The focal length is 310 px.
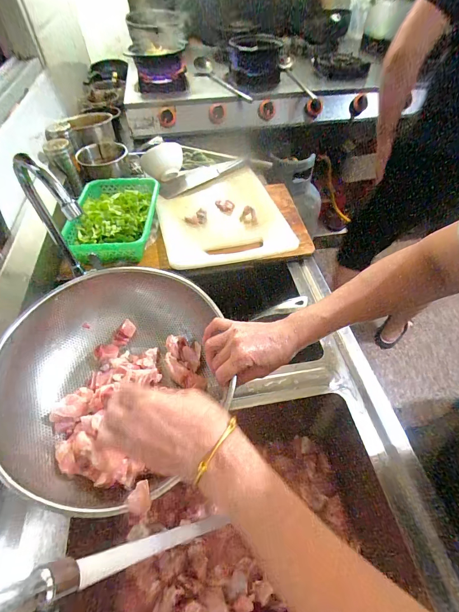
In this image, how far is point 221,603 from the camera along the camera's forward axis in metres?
0.49

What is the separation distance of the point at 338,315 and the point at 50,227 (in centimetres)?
49.8

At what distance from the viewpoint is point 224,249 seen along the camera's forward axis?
706 millimetres

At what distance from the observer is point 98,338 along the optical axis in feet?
1.73

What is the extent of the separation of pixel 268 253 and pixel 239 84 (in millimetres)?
990

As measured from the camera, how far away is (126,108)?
1.11 m

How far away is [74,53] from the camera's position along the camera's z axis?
1240 mm

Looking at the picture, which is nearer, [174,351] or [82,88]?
[174,351]

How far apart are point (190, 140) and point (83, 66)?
2.106ft

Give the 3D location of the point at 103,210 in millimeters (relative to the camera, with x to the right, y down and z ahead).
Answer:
(-287, -219, 713)

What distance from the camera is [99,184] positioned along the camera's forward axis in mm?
779

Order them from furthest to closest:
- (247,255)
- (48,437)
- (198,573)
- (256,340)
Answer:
(247,255) → (198,573) → (48,437) → (256,340)

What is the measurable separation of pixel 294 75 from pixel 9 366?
1.47 metres

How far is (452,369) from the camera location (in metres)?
1.50

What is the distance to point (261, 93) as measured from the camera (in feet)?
3.73

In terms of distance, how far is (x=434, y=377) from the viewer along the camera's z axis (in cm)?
152.0

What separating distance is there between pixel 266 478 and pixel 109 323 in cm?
38.6

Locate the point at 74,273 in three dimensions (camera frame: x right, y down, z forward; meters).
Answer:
(-0.308, -0.064, 0.623)

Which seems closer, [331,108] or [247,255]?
[247,255]

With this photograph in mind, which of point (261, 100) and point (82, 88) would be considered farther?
point (82, 88)

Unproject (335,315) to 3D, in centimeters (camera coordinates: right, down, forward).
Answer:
(14.0, 1.2, 41.4)

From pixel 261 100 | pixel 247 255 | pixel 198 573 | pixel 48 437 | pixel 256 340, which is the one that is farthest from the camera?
pixel 261 100

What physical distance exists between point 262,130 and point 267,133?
0.097 feet
